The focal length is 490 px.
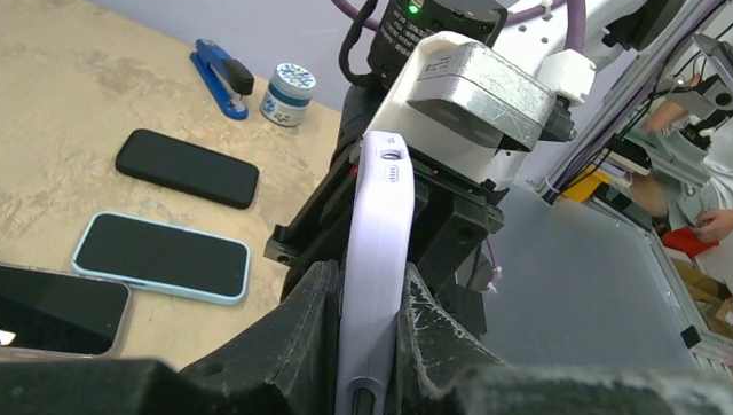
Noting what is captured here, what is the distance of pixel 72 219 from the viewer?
0.478 m

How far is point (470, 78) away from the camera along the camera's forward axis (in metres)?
0.161

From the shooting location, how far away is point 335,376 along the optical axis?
102 mm

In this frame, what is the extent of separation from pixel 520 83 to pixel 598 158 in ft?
2.577

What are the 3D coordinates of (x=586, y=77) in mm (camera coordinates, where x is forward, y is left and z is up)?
(184, -86, 50)

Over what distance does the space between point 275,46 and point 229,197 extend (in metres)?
0.339

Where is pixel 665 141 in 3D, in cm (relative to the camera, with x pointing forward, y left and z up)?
(128.2, -81.5, 17.8)

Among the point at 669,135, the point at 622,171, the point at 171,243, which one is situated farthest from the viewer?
the point at 669,135

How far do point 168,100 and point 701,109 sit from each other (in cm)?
85.6

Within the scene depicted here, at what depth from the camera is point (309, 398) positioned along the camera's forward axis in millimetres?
77

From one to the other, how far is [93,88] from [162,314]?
0.329m

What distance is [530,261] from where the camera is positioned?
73.6 cm

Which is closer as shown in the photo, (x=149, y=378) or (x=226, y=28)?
(x=149, y=378)

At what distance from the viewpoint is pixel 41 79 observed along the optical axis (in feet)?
1.923

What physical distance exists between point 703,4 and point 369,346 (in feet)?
2.629

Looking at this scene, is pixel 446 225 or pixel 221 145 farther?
pixel 221 145

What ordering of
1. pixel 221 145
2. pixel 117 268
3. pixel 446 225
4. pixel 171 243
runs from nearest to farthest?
pixel 446 225
pixel 117 268
pixel 171 243
pixel 221 145

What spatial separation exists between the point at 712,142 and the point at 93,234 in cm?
147.7

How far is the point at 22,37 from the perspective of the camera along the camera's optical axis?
24.52 inches

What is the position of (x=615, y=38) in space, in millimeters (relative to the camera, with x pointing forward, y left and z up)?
(443, -235, 159)

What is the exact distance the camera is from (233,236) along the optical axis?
54.3 cm

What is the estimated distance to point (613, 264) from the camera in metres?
0.840

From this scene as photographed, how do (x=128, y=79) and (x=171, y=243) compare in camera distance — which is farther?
(x=128, y=79)
